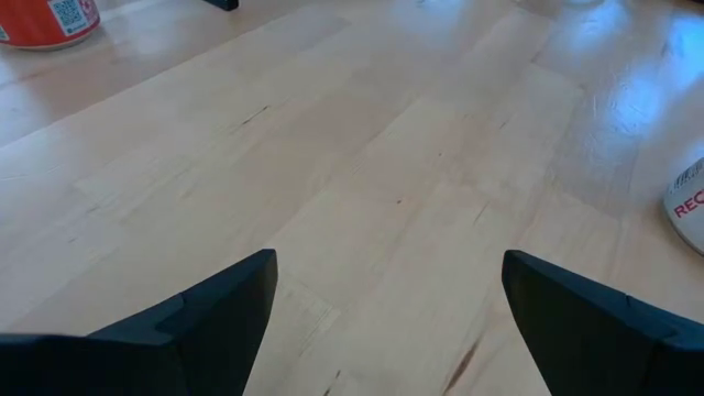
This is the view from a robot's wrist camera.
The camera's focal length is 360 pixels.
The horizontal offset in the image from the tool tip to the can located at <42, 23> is 0.196 meters left.
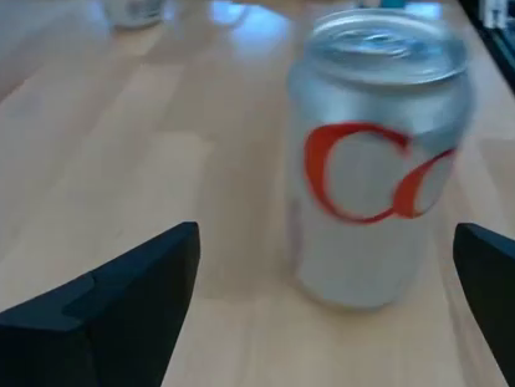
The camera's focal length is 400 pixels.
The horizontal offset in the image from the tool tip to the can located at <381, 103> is 0.018 meters right.
